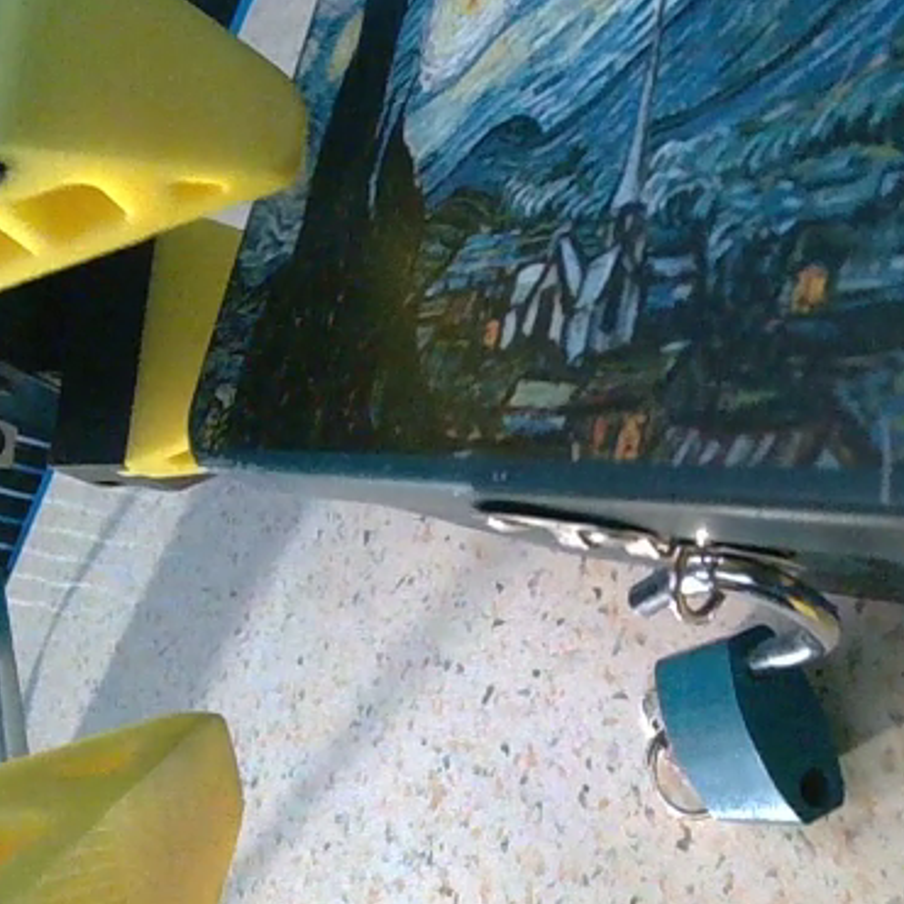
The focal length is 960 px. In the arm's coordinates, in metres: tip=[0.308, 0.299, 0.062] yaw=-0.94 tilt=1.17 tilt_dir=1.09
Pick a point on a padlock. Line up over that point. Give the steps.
Padlock: pixel (748, 734)
Where the gripper would land: (894, 803)
Gap right in the image: about -0.006 m
Gap up in the image: about 0.007 m
Image right, in the arm's axes = (cos(yaw), sin(yaw)) = (cos(-0.94), sin(-0.94)) = (0.590, -0.808)
Image up, in the arm's axes = (-sin(yaw), cos(yaw)) = (0.808, 0.590)
Move = gap right * image right + gap up * image up = -0.006 * (0.590, -0.808) + 0.007 * (0.808, 0.590) = (0.002, 0.009) m
New position = tip + move = (0.308, 0.299) + (0.002, 0.009) = (0.310, 0.308) m
Length of the move = sqrt(0.002^2 + 0.009^2) = 0.009 m
Lined up to begin with (within 0.02 m)? 0.009 < 0.02, so yes
